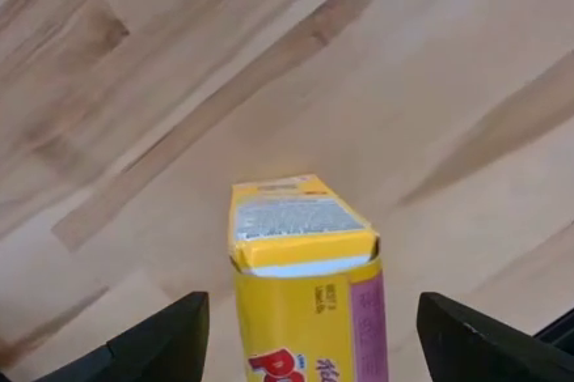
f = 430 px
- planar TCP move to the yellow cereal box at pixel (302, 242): 0.005 metres left, 0.018 metres up.
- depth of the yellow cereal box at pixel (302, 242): 0.108 metres.
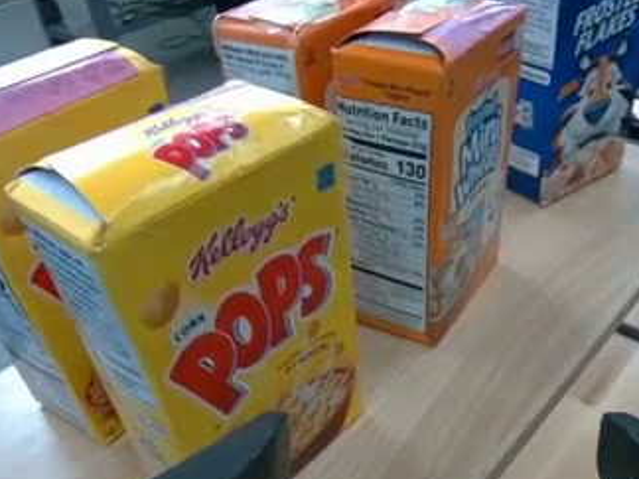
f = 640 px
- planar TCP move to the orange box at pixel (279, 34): 0.051 metres left, 0.077 metres up.
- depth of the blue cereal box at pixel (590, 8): 0.294 metres.
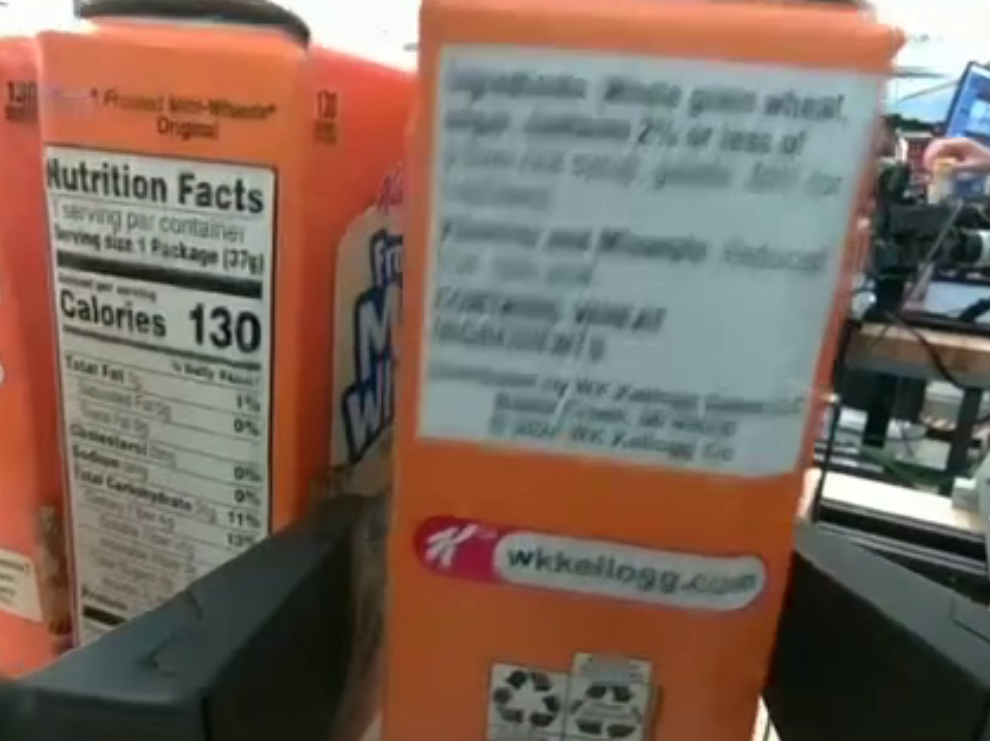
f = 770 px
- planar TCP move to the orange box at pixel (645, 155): 0.003 metres right, 0.053 metres up.
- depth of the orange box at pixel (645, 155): 0.064 metres.
